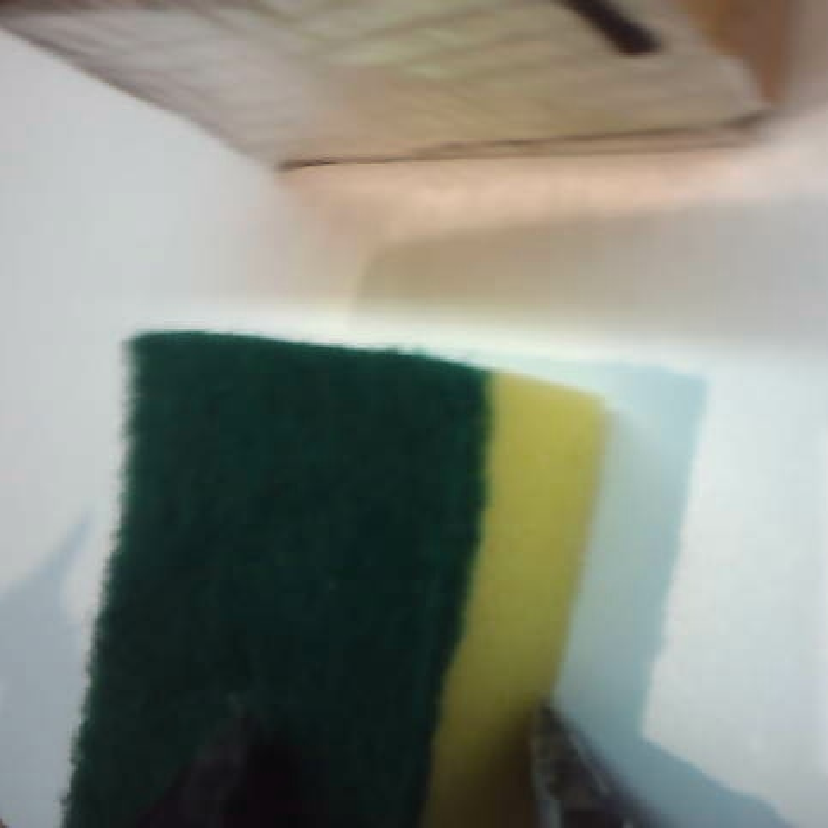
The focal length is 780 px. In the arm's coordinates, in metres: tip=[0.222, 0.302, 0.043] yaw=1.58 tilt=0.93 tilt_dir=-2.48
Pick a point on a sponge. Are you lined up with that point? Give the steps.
Sponge: pixel (314, 587)
Where the gripper would land if it went straight down: (403, 716)
Offset right in the image ≈ -0.004 m
Offset up in the image ≈ 0.016 m
Image right, in the arm's axes = (cos(yaw), sin(yaw)) = (cos(1.58), sin(1.58)) = (-0.009, 1.000)
Image up, in the arm's axes = (-sin(yaw), cos(yaw)) = (-1.000, -0.009)
Move = offset right × image right + offset up × image up = -0.004 × (-0.009, 1.000) + 0.016 × (-1.000, -0.009) = (-0.016, -0.004) m
New position = tip + move = (0.222, 0.302) + (-0.016, -0.004) = (0.206, 0.298) m
Distance to move = √((-0.016)² + (-0.004)²) = 0.016 m
Lined up (within 0.02 m)? 0.016 < 0.02, so yes
